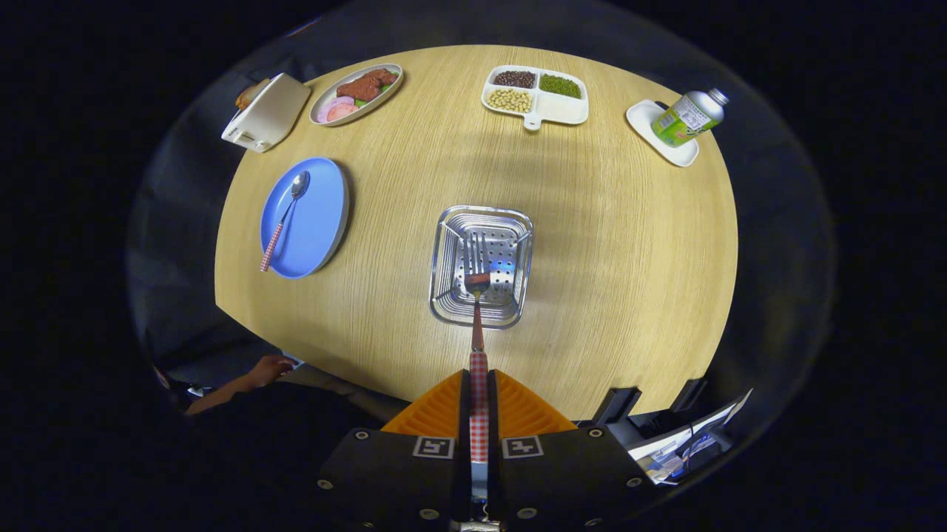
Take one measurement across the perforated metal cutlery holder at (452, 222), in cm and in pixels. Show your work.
Physical size ≈ 10.9 cm
Edges: (432, 262), (529, 272)
Size in the image = √((529 - 432)² + (272 - 262)²) = 98 px
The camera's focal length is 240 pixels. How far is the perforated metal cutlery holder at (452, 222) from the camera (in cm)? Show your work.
Depth = focal length × physical size / size in the image = 240 × 10.9 / 98 = 26.7 cm
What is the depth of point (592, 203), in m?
0.248
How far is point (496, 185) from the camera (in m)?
0.262
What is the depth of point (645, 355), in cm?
24.1
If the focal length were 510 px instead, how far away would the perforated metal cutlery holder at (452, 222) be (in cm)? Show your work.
Depth = focal length × physical size / size in the image = 510 × 10.9 / 98 = 56.7 cm
